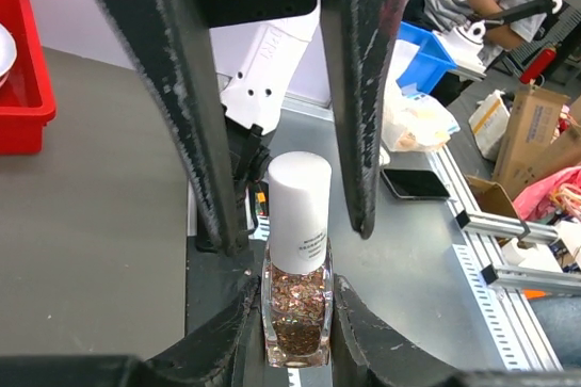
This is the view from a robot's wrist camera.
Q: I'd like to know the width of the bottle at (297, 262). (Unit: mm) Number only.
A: 19
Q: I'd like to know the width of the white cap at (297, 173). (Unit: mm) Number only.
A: 14
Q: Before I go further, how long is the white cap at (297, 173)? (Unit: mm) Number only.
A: 33
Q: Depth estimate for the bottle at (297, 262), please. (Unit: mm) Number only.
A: 112
